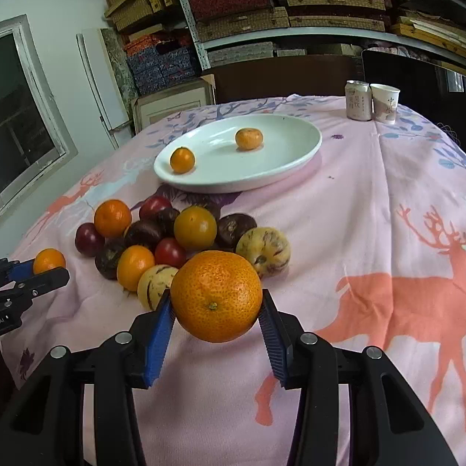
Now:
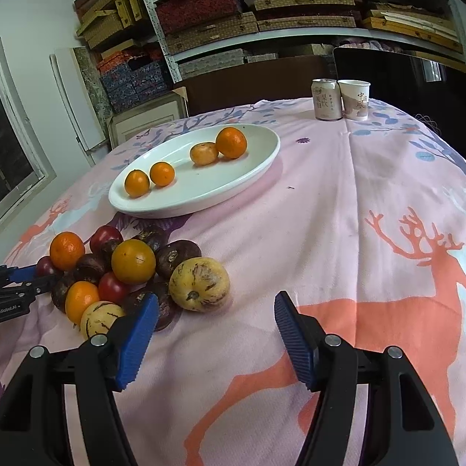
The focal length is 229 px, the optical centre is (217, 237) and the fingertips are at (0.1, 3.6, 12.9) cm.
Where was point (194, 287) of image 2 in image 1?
[263, 252]
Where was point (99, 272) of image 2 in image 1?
[155, 238]
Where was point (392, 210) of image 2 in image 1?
[418, 206]
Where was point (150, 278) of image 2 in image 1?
[210, 245]
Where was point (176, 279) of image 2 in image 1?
[247, 244]
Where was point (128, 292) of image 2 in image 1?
[185, 258]
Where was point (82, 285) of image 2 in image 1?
[136, 249]
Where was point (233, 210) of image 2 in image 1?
[281, 192]
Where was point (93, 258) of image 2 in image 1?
[147, 224]
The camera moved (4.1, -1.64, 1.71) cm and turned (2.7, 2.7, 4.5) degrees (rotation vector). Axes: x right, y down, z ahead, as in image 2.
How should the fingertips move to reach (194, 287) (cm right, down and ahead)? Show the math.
Same point in image 1: (263, 252)
Lens distortion: small
With the camera's turn undone = (263, 252) rotated by (-2.7, -2.7, -4.5) degrees = (253, 259)
Shift in x = 253 - 194 = 59 px
Pixels from centre = 253 - 217 = 36 px
Depth = (focal length * move right - pixels from centre * move ahead) / shift = (229 * 4.1 - 36 * 1.71) / 59 = (938.9 - 61.56) / 59 = 877.34 / 59 = 14.9 cm
Right of the camera = (x - centre x) * depth / focal length = (194 - 217) * 14.9 / 229 = -1.5 cm
Down from the camera = (y - centre y) * depth / focal length = (287 - 237) * 14.9 / 229 = 3.3 cm
From the fingertips = (right, down, depth) - fingertips = (-1.5, 3.3, 14.9) - (0.1, 3.6, 12.9) = (-1.6, -0.3, 2.0) cm
If I closed now, would that point be between the fingertips? no
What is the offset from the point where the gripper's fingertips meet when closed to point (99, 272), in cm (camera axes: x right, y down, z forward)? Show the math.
Same point in image 1: (155, 238)
Lens distortion: too large to triangulate
Depth ~ 18.7 cm
Right of the camera ~ -10.8 cm
Down from the camera ~ 3.2 cm
From the fingertips = (right, down, depth) - fingertips = (-10.8, 3.2, 18.7) - (0.1, 3.6, 12.9) = (-10.9, -0.4, 5.8) cm
If I closed now, would that point be between the fingertips? no
